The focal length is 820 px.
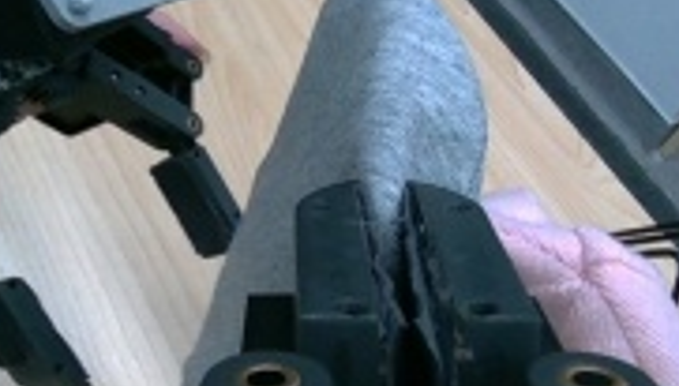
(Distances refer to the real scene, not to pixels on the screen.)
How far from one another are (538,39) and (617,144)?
31.1cm

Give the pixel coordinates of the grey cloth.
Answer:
[384, 88]

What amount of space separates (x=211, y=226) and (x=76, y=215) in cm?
17.6

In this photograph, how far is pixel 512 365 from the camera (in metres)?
0.076

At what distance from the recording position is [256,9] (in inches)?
23.32

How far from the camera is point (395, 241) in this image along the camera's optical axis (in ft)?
0.344

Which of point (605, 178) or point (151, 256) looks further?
point (605, 178)

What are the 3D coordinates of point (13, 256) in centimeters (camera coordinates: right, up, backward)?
(-16.7, -3.3, -41.1)

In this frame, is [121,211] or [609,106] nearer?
[121,211]

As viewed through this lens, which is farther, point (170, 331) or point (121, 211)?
point (121, 211)

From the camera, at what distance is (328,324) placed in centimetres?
7.7

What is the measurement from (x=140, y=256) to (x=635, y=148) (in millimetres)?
1361

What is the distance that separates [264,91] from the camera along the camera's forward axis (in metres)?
0.542

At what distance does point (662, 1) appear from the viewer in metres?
1.532

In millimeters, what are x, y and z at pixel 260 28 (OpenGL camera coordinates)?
(-56, 117, -580)

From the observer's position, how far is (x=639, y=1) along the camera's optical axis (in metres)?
1.570

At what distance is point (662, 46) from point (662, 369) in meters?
1.452

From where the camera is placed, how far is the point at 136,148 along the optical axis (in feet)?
1.573
